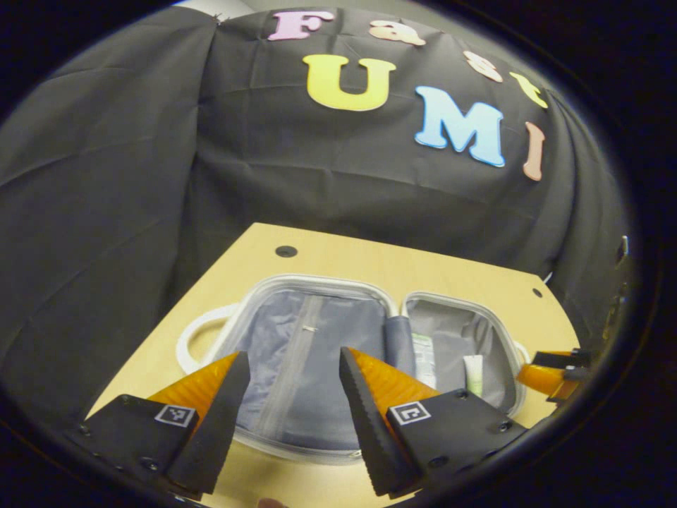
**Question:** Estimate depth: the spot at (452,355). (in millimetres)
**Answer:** About 379 millimetres.

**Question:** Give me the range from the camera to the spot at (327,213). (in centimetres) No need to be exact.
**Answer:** About 99 centimetres.

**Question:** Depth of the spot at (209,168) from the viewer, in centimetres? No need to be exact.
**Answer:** About 91 centimetres.

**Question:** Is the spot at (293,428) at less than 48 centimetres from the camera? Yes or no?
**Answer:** Yes.

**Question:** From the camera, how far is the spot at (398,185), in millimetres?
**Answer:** About 916 millimetres.

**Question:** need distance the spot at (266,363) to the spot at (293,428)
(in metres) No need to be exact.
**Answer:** About 0.12 metres.

